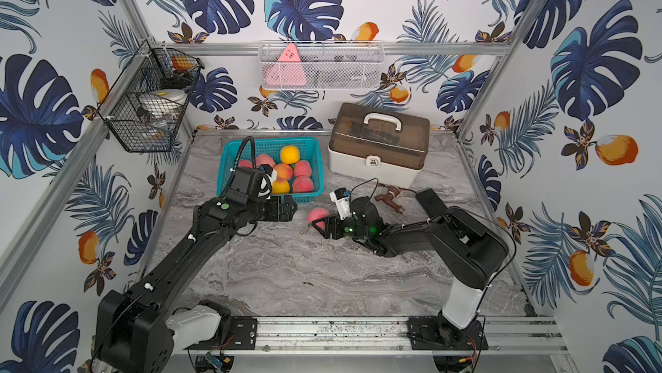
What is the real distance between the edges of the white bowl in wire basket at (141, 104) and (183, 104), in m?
0.116
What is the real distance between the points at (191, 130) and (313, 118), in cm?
53.6
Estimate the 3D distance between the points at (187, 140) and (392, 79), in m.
0.900
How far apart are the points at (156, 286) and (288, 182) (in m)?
0.607
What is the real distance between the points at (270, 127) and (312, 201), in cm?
43.7
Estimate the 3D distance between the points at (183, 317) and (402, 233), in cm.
48.6
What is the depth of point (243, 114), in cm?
122.1
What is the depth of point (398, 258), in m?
0.896
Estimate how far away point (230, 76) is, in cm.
106.8
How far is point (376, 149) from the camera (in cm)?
93.7
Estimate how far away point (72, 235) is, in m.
0.663
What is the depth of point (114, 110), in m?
0.737
